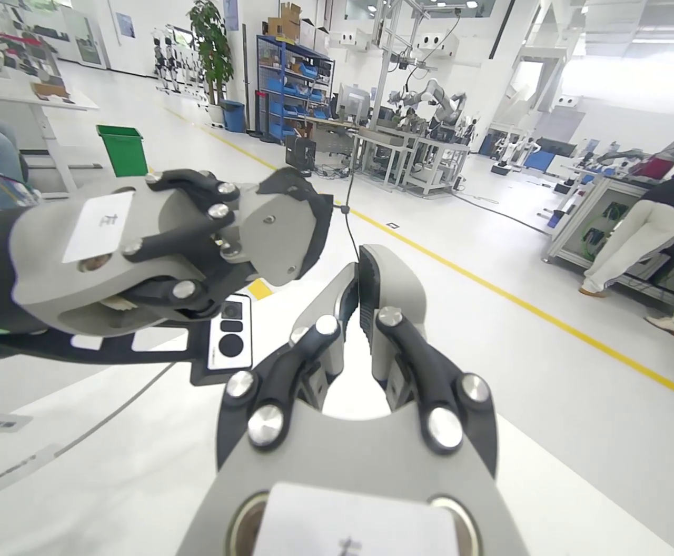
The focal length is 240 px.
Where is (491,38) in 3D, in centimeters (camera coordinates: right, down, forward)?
(275.5, -453.7, 480.7)

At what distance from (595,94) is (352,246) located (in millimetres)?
6455

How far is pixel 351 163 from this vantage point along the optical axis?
393.5cm

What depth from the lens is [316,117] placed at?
415.9 centimetres

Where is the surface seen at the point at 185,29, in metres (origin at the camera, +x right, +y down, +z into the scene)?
(-3.510, -4.711, 4.784)

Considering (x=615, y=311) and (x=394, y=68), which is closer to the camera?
(x=615, y=311)

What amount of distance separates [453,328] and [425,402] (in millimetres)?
1614

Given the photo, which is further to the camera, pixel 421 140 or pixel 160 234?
pixel 421 140

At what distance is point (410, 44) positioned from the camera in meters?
3.741

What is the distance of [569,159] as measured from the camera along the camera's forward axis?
5344 millimetres

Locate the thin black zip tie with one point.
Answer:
[345, 209]

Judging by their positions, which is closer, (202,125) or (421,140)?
(421,140)

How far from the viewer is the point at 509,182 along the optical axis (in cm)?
564.3

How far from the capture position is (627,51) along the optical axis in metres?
4.304

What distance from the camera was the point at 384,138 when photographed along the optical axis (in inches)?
144.34

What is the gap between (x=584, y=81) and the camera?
477.0 centimetres

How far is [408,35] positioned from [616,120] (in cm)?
451.2

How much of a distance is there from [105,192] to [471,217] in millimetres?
3772
